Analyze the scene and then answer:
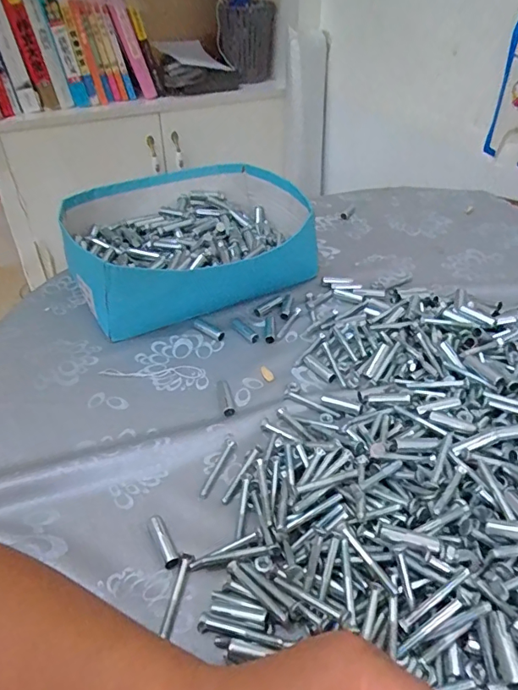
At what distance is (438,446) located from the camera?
397 mm

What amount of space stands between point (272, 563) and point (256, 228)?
0.458 m

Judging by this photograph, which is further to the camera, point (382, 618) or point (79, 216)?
point (79, 216)

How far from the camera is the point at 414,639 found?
11.74 inches

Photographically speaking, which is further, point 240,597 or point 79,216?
point 79,216

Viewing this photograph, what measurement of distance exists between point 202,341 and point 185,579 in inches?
10.38

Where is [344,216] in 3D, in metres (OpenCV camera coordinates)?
(0.136, -0.202, 0.767)

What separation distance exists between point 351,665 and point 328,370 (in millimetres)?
310

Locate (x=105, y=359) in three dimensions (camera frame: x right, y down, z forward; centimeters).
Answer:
(-16.3, 1.6, 51.7)

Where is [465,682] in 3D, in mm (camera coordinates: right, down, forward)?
(120, 197, 283)

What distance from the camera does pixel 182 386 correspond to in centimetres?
48.7

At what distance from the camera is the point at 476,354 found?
0.475 meters

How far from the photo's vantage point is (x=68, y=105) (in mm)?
1138

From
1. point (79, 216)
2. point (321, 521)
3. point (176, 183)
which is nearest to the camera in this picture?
point (321, 521)

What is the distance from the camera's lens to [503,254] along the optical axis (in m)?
0.691

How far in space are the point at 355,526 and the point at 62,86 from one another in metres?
1.152

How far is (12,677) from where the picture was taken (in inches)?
9.39

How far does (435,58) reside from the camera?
0.943 metres

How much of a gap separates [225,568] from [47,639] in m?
0.127

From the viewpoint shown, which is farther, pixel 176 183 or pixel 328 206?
pixel 328 206

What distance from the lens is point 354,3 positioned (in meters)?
1.143

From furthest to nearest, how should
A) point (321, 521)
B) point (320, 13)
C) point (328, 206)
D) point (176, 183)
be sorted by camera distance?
point (320, 13) > point (328, 206) > point (176, 183) > point (321, 521)

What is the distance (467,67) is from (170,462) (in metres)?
0.909
